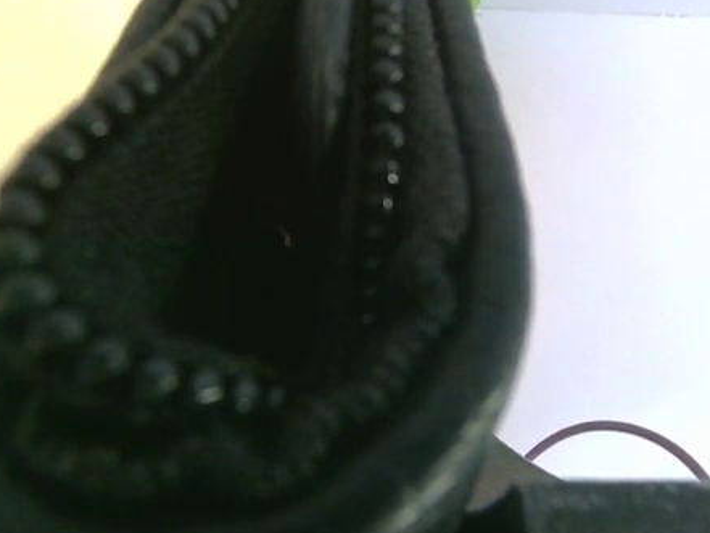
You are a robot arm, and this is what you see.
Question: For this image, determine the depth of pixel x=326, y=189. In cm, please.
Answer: 8.2 cm, roughly.

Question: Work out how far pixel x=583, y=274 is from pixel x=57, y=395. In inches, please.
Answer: I'd say 31.8 in.

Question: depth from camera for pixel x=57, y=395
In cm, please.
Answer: Pixel x=57, y=395 sits about 5.7 cm away.

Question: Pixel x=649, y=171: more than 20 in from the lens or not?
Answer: Yes

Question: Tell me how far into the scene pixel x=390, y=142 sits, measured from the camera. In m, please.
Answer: About 0.071 m.

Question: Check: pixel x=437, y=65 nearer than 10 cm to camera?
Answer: Yes

